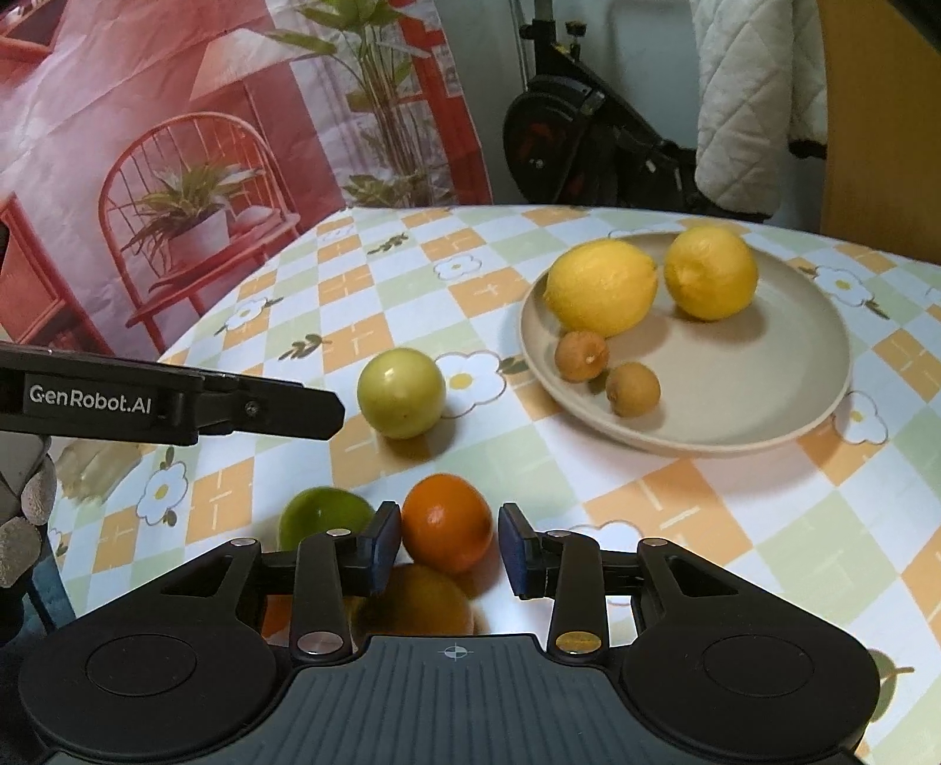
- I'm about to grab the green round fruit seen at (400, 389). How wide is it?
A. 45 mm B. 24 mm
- A. 45 mm
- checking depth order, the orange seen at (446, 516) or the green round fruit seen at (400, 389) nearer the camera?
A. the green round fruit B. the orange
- B. the orange
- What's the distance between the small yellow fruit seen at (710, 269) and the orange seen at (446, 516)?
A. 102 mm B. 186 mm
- B. 186 mm
